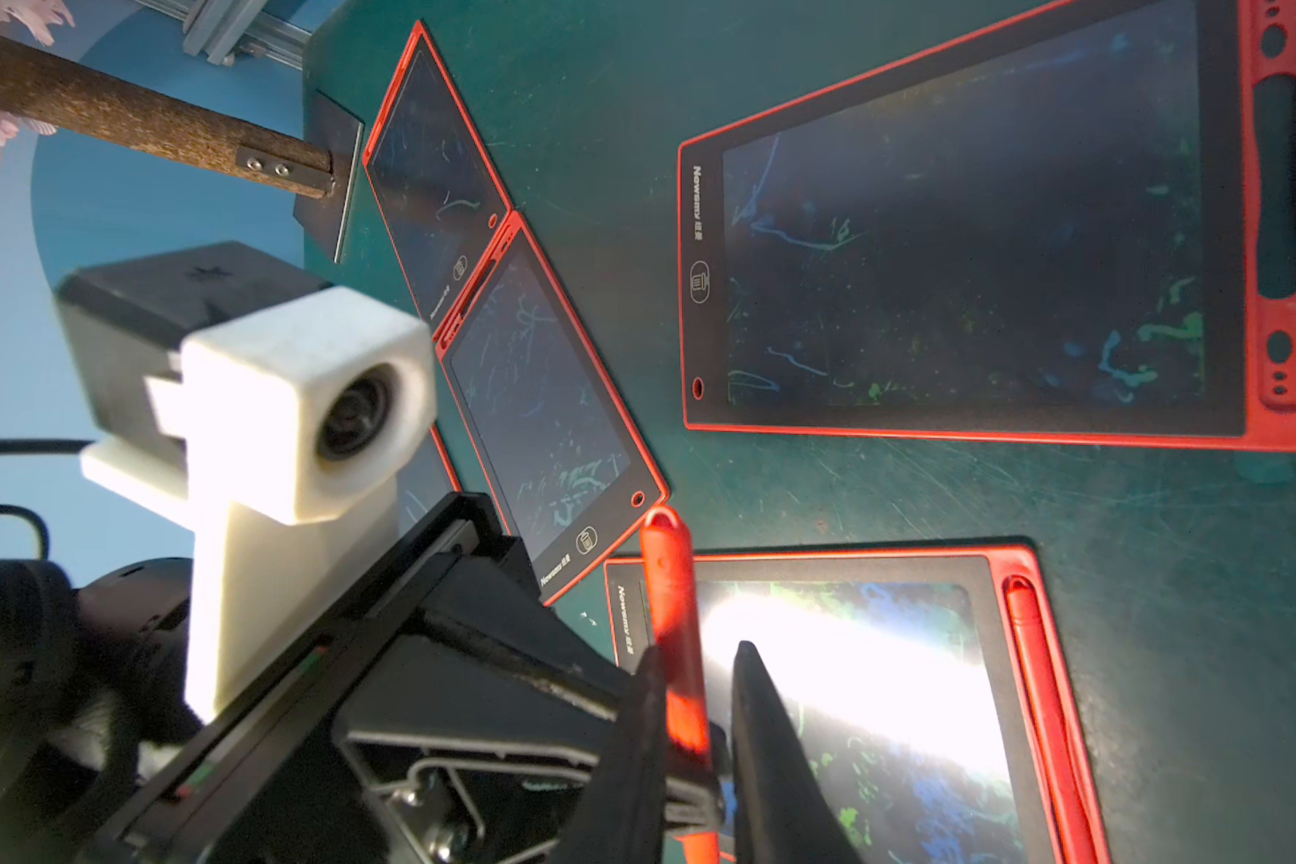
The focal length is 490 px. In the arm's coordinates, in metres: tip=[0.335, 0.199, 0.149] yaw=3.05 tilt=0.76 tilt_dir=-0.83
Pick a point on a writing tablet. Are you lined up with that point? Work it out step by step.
Writing tablet: pixel (1010, 241)
Where the gripper would land if lowered vertically: (891, 540)
Offset right in the image ≈ 0.044 m
Offset up in the image ≈ 0.110 m
Image right, in the arm's axes = (cos(yaw), sin(yaw)) = (cos(3.05), sin(3.05)) = (-0.996, 0.091)
Image up, in the arm's axes = (-sin(yaw), cos(yaw)) = (-0.091, -0.996)
Move = offset right × image right + offset up × image up = 0.044 × (-0.996, 0.091) + 0.110 × (-0.091, -0.996) = (-0.054, -0.106) m
New position = tip + move = (0.335, 0.199) + (-0.054, -0.106) = (0.281, 0.093) m
Length of the move = √((-0.054)² + (-0.106)²) = 0.119 m
Lined up (within 0.02 m)? 0.119 ≥ 0.02, so no
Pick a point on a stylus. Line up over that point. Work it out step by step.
Stylus: pixel (1039, 677)
Where the gripper would land if lowered vertically: (891, 540)
Offset right in the image ≈ 0.051 m
Offset up in the image ≈ -0.040 m
Image right, in the arm's axes = (cos(yaw), sin(yaw)) = (cos(3.05), sin(3.05)) = (-0.996, 0.091)
Image up, in the arm's axes = (-sin(yaw), cos(yaw)) = (-0.091, -0.996)
Move = offset right × image right + offset up × image up = 0.051 × (-0.996, 0.091) + (-0.040) × (-0.091, -0.996) = (-0.047, 0.044) m
New position = tip + move = (0.335, 0.199) + (-0.047, 0.044) = (0.288, 0.243) m
Length of the move = √((-0.047)² + 0.044²) = 0.064 m
Already lined up (within 0.02 m)? 0.064 ≥ 0.02, so no
